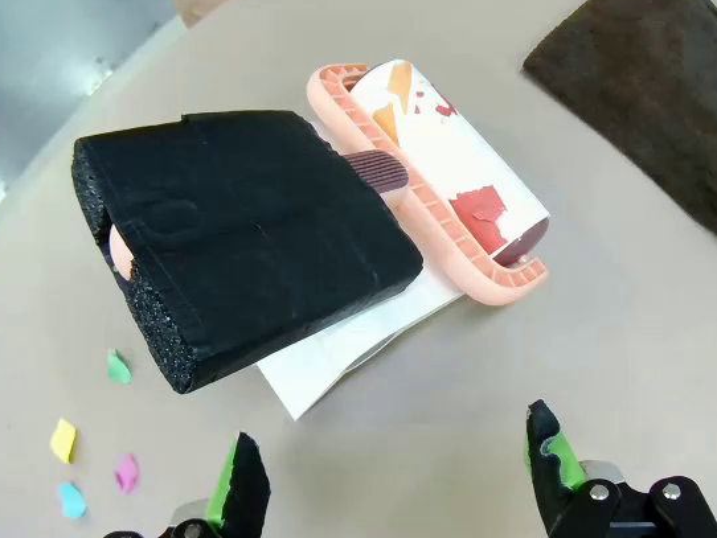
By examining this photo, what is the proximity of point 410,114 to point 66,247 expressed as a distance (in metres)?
0.246

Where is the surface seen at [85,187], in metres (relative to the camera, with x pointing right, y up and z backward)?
(-0.076, 0.023, -0.118)

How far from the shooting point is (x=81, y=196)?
12.1cm

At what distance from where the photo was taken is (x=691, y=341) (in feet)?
0.705

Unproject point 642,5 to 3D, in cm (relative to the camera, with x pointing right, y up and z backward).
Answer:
(19.0, 17.5, -24.6)

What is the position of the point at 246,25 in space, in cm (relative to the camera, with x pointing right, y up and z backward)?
(-7.7, 17.0, -29.9)

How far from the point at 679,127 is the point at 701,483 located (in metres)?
0.202

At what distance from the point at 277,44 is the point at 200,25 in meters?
0.070

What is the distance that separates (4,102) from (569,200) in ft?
4.215

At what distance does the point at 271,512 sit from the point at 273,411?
2.23 inches

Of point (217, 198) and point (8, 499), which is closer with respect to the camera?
point (217, 198)

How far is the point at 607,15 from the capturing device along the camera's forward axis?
0.821ft

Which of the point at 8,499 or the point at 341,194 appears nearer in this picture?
the point at 341,194

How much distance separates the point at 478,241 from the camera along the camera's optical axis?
183 mm

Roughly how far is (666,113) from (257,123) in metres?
0.231

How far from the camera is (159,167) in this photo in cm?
12.4

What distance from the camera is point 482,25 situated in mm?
271

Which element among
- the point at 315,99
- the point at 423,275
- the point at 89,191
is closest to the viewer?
the point at 89,191

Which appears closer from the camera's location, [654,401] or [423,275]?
[423,275]

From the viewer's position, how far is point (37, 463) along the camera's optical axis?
262 mm

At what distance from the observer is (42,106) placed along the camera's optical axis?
1.035 metres

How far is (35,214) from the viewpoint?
0.987ft

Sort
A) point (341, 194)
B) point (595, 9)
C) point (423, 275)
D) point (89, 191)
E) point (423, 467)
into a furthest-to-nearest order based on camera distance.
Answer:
1. point (595, 9)
2. point (423, 467)
3. point (423, 275)
4. point (341, 194)
5. point (89, 191)
